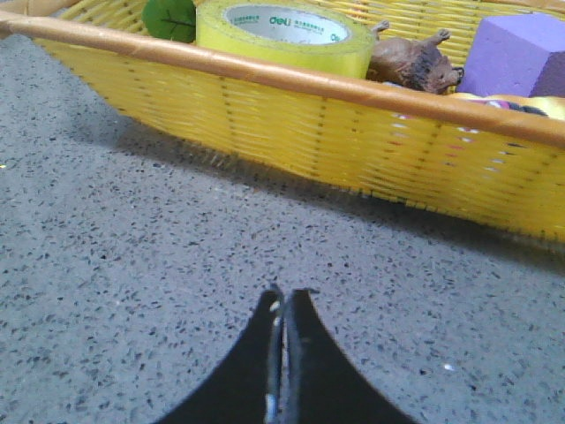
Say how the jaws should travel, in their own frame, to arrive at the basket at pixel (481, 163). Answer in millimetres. It's 78 millimetres to the right, 25 millimetres up and 68 millimetres forward.
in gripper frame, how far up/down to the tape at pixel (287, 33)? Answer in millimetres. The gripper's vertical error to the tape at pixel (287, 33), expressed in its own frame, is 75 millimetres up.
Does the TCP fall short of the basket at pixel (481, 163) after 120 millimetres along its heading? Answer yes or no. No.
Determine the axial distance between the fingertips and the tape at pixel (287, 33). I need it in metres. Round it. Around 0.23 metres to go.
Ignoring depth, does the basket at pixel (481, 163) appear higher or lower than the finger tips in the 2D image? The basket at pixel (481, 163) is higher in the 2D image.
